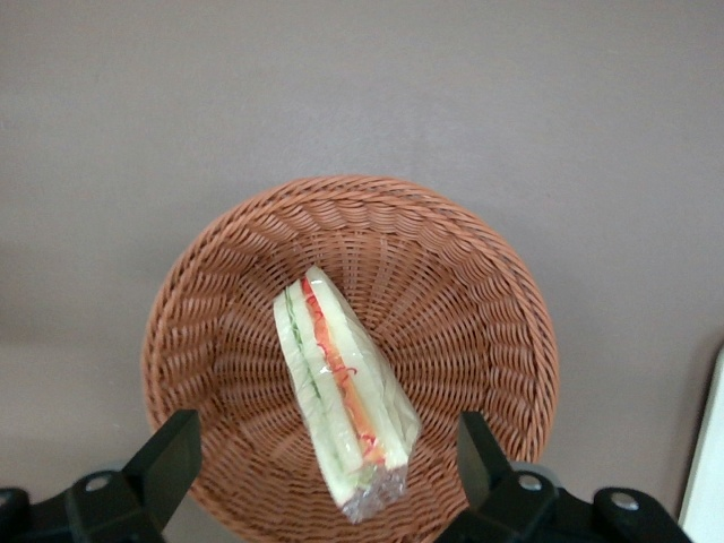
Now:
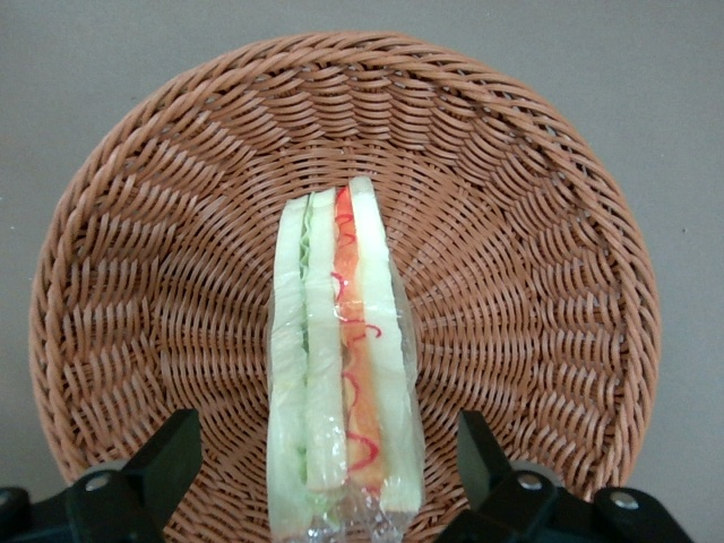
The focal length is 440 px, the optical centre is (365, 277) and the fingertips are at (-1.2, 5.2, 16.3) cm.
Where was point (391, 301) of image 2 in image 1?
[356, 348]
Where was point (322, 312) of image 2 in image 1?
[320, 371]
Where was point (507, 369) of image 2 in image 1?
[467, 375]
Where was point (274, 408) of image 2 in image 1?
[313, 437]
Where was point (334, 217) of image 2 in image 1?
[306, 301]
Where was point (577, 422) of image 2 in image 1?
[513, 409]
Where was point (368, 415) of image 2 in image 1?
[364, 422]
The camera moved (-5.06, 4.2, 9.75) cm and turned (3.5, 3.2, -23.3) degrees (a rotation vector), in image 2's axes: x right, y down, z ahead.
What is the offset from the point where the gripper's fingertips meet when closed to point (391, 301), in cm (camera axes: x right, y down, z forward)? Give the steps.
In image 1: (356, 348)
Lens distortion: small
Without the rotation = (356, 348) rotated by (-3.5, -3.2, 23.3) degrees = (299, 361)
Disparity in x = 299 - 391 = -92 px
Pixels from centre = 299 - 365 = -66 px
Depth = (focal length * move right - pixels from centre * move ahead) / disparity = (440 * (-5.06) - (-66) * 9.75) / (-92) = (-2226.4 - (-643.5)) / (-92) = -1582.9 / (-92) = 17.2 cm
Right of the camera = (x - centre x) * depth / focal length = (391 - 365) * 17.2 / 440 = 1.0 cm
Down from the camera = (y - centre y) * depth / focal length = (301 - 277) * 17.2 / 440 = 0.9 cm
Offset = (right, down, depth) - fingertips = (1.0, 0.9, 17.2) - (-1.2, 5.2, 16.3) = (2.2, -4.3, 0.9) cm
Between the fingers? no
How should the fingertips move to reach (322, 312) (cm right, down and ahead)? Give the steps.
In image 1: (320, 371)
Lens distortion: small
Without the rotation = (320, 371) rotated by (-3.5, -3.2, 23.3) degrees = (255, 369)
Disparity in x = 255 - 322 = -67 px
Pixels from centre = 255 - 365 = -110 px
Depth = (focal length * move right - pixels from centre * move ahead) / disparity = (440 * (-5.06) - (-110) * 9.75) / (-67) = (-2226.4 - (-1072.5)) / (-67) = -1153.9 / (-67) = 17.2 cm
Right of the camera = (x - centre x) * depth / focal length = (322 - 365) * 17.2 / 440 = -1.7 cm
Down from the camera = (y - centre y) * depth / focal length = (312 - 277) * 17.2 / 440 = 1.4 cm
Offset = (right, down, depth) - fingertips = (-1.7, 1.4, 17.2) - (-1.2, 5.2, 16.3) = (-0.5, -3.8, 0.9) cm
Between the fingers? no
